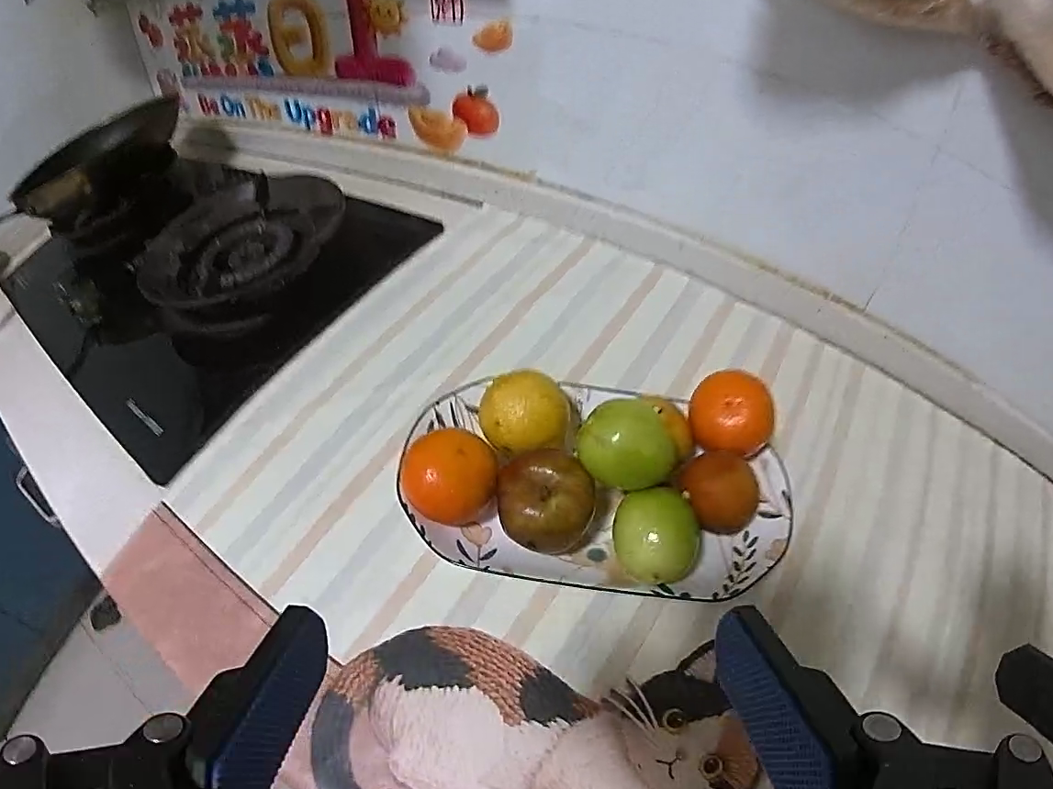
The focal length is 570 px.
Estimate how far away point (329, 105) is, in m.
0.625
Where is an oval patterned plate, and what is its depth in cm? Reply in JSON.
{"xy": [731, 562], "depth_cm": 36.2}
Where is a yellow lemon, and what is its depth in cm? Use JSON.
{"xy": [521, 409], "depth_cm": 37.1}
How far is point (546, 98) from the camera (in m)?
0.477
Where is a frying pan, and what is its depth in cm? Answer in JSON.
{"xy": [108, 161], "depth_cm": 53.3}
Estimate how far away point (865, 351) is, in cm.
47.3
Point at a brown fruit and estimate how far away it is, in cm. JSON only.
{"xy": [721, 483], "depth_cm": 34.5}
